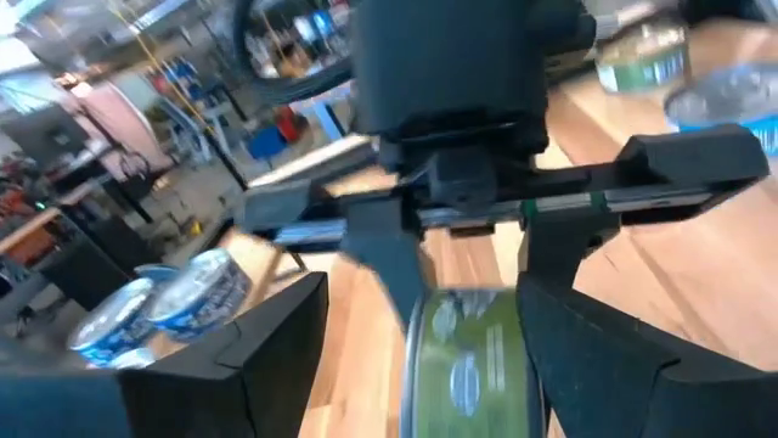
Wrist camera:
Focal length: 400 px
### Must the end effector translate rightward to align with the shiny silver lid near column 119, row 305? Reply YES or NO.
NO.

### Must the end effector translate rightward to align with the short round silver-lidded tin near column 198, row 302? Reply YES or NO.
NO.

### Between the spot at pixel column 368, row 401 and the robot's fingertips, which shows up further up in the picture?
In the picture, the robot's fingertips appear further up.

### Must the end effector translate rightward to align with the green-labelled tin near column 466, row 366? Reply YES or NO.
YES.

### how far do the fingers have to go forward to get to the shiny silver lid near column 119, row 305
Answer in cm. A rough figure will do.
Something like 23 centimetres.

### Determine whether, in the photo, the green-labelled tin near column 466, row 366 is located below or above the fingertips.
The green-labelled tin near column 466, row 366 appears below the fingertips in the photo.

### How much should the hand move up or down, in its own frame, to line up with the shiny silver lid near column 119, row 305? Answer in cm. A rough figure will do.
The gripper should go 15 centimetres down.

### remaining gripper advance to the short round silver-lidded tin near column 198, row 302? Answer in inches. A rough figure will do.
7 inches along the approach axis.

